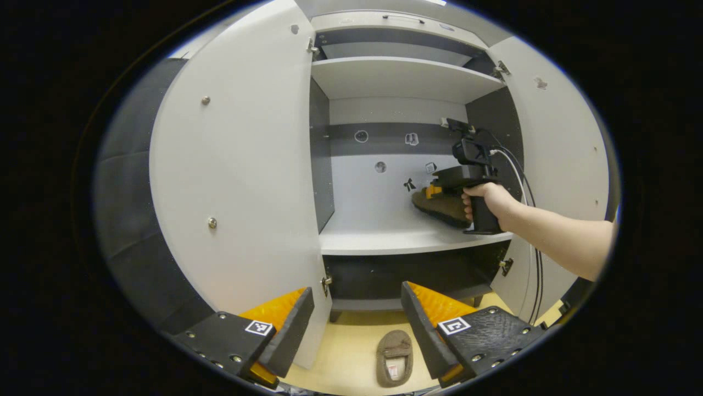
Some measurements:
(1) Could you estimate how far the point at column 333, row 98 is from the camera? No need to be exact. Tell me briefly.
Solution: It's about 18 inches away.
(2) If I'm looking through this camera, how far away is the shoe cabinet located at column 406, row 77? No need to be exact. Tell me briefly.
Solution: Depth: 12 inches.
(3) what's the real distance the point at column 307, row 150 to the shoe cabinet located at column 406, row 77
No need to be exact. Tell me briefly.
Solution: I get 12 inches.
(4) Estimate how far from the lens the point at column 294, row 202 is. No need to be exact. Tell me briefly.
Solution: The point at column 294, row 202 sits about 9 inches away.
